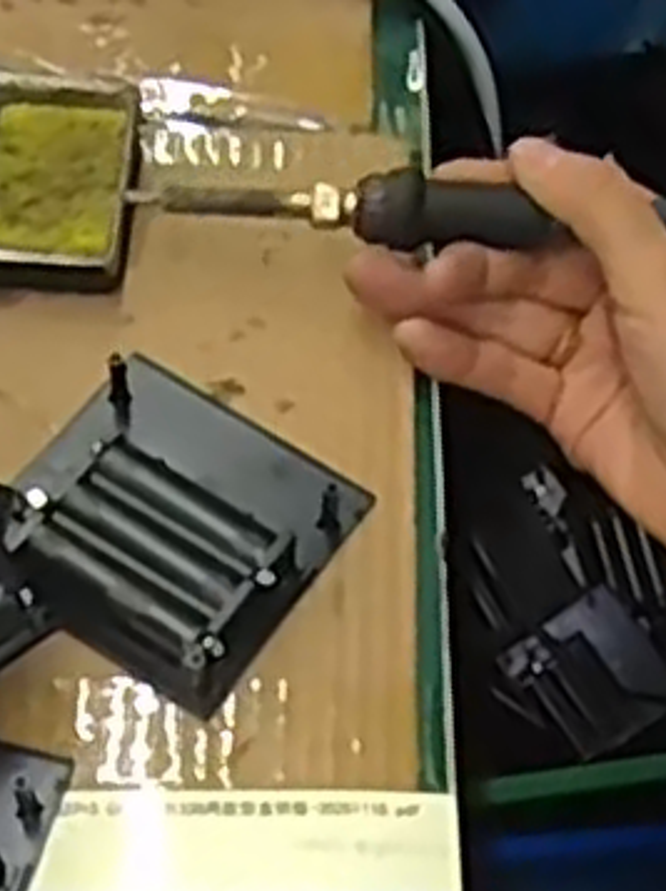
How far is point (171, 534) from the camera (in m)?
0.394
